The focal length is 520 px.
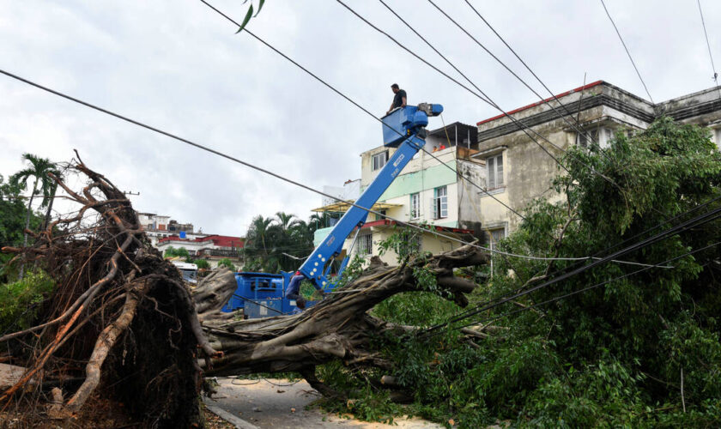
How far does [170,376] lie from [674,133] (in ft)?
26.9

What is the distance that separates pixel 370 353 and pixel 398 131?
5145 mm

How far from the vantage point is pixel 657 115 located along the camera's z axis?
56.2ft

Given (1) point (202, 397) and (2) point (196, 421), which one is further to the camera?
(1) point (202, 397)

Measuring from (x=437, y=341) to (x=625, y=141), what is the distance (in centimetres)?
445

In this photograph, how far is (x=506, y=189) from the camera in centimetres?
1917

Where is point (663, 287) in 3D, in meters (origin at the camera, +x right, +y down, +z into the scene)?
(4.32, 1.05, 7.43)

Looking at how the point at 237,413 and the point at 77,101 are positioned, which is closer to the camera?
the point at 77,101

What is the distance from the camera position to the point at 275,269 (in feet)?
132

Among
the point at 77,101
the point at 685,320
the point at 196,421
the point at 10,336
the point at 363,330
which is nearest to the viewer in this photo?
the point at 10,336

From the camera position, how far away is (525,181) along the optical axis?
60.7 feet

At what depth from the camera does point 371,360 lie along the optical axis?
862 centimetres

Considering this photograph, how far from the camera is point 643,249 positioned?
762 cm

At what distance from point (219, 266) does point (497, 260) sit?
517 cm

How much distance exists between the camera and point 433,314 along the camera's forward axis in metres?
9.91

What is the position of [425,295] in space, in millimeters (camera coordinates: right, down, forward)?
(1210, 1514, 9727)

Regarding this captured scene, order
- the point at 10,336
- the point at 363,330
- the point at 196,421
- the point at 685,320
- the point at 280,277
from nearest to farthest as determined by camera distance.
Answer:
the point at 10,336 < the point at 196,421 < the point at 685,320 < the point at 363,330 < the point at 280,277

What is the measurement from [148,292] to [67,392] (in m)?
1.35

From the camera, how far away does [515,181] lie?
1886 cm

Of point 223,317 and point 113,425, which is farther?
point 223,317

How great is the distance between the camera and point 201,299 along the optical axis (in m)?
8.43

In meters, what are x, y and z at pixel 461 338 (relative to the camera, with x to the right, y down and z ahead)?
(1.84, 2.27, 9.52)

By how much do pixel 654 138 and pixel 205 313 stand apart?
7691mm
